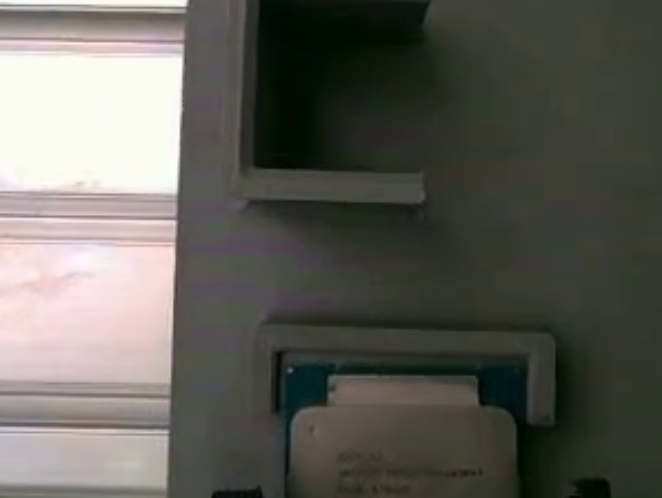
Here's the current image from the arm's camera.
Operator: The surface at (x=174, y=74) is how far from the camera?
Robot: 18.7cm
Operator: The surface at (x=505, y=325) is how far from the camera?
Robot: 18.1cm
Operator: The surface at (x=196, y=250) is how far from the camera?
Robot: 18.1cm
